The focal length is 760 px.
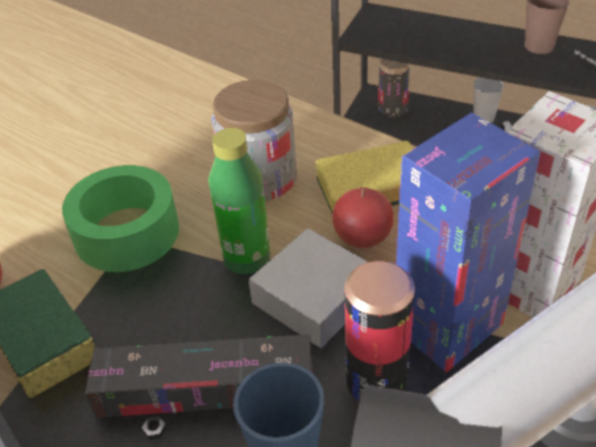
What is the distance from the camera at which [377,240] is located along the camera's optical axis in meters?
0.76

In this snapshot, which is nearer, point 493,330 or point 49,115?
point 493,330

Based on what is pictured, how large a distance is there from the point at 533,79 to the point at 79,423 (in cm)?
117.0

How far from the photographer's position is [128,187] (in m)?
0.82

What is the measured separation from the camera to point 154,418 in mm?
647

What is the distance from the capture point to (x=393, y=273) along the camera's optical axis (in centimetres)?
58.0

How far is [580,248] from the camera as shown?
673mm

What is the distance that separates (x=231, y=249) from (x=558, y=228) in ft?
1.01

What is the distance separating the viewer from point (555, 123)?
60.6cm

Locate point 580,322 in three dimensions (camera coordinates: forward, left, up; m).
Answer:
(0.311, -0.118, -0.041)

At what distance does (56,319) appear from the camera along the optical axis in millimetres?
692

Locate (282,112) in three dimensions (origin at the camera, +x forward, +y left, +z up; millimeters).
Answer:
(778, 15, 113)

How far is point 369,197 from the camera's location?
755 mm

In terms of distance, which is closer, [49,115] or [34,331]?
[34,331]

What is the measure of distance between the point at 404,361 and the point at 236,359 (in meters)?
0.14

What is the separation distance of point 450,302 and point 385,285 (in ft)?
0.23

